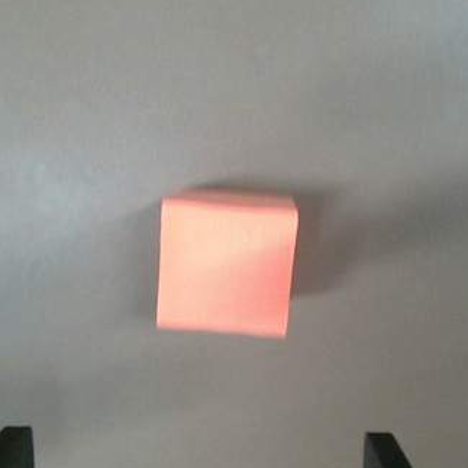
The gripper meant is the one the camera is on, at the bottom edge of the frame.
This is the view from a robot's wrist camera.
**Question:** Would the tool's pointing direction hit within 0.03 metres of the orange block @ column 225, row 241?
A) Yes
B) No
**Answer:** B

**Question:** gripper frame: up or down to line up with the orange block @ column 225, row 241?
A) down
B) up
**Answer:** B

